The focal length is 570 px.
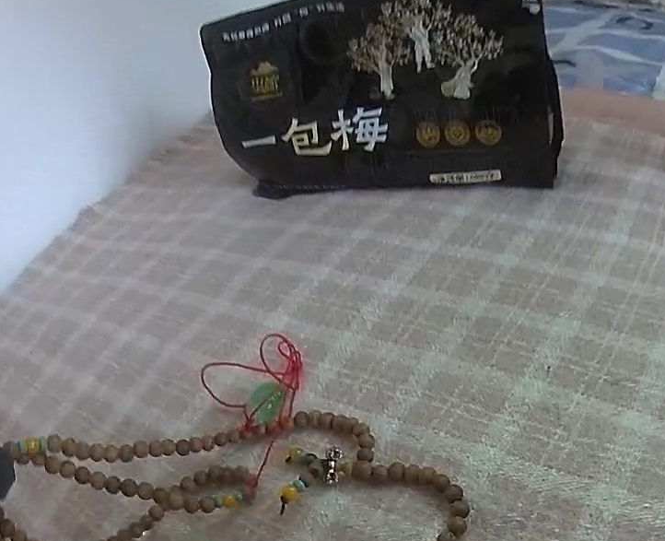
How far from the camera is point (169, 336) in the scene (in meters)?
0.32

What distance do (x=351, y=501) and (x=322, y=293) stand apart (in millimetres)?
132

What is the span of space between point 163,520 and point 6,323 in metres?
0.29

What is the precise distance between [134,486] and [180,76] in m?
0.51

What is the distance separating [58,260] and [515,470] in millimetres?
437

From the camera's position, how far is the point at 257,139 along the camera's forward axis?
0.41 meters

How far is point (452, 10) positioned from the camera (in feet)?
1.01

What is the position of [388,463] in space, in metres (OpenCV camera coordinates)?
(0.020, 0.073, 0.206)

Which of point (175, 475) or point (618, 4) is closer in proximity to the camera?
point (175, 475)

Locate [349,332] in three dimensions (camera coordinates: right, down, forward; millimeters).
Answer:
(8, 30, 276)

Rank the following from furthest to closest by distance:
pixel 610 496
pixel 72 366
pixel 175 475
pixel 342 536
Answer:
pixel 72 366
pixel 175 475
pixel 342 536
pixel 610 496

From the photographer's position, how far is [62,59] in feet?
1.64

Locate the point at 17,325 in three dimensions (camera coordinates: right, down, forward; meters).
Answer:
(-0.258, 0.025, 0.410)

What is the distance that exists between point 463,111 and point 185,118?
39.9cm

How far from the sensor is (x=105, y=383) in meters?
0.31

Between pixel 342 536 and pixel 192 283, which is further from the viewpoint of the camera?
pixel 192 283

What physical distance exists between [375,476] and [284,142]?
0.27 m

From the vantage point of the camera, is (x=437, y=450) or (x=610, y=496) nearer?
(x=610, y=496)

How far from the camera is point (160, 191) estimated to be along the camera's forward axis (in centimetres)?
51.7

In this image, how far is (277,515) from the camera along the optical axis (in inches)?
7.93

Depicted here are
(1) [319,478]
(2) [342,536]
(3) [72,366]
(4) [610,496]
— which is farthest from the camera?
(3) [72,366]

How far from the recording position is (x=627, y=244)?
27.7cm

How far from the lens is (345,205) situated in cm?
38.6
